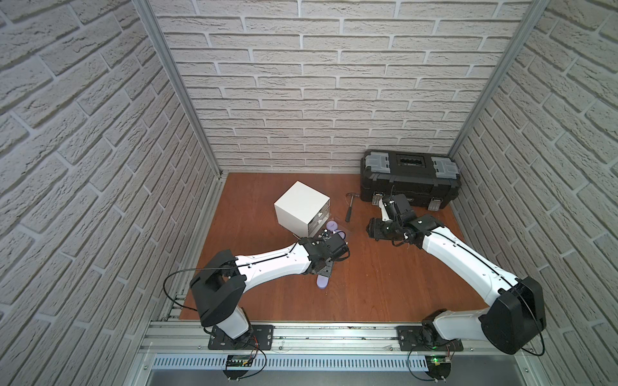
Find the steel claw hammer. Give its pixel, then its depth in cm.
(352, 195), 112.0 cm
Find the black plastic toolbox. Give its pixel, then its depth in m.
(389, 176), 0.980 m
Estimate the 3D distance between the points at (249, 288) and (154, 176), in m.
0.571
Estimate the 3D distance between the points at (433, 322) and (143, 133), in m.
1.024
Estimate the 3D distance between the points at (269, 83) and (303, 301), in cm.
82.7
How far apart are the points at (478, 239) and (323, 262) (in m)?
0.759
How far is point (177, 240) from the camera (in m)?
0.914
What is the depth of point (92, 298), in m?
0.570
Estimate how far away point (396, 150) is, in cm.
115.8
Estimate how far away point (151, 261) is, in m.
0.770
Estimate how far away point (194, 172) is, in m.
1.045
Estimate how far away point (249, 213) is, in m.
1.069
